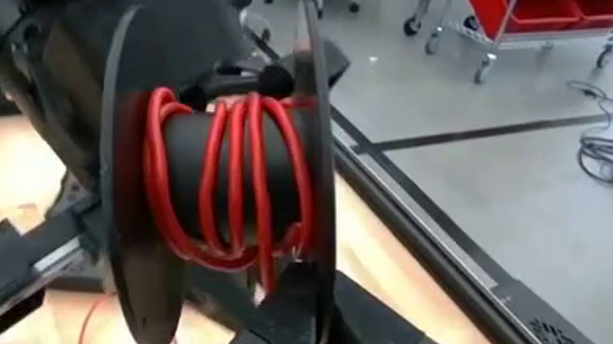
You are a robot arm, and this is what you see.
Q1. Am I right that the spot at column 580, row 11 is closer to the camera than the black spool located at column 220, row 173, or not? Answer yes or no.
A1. no

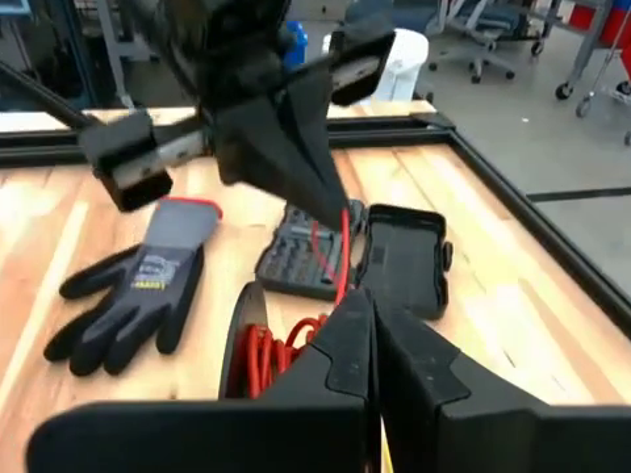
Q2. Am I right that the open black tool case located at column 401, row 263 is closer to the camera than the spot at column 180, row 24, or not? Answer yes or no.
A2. no

